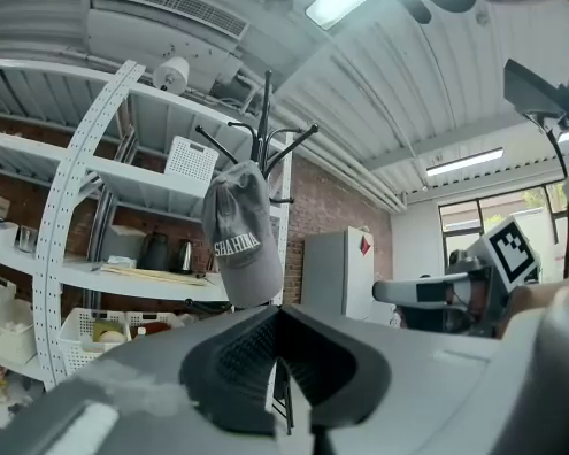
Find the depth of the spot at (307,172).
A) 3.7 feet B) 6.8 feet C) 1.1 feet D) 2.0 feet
B)
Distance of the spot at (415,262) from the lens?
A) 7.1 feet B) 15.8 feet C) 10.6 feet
C)
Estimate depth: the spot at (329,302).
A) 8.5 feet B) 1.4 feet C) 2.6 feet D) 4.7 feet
D)
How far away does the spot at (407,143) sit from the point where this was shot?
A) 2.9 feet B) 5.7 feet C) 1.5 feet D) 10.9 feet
B)
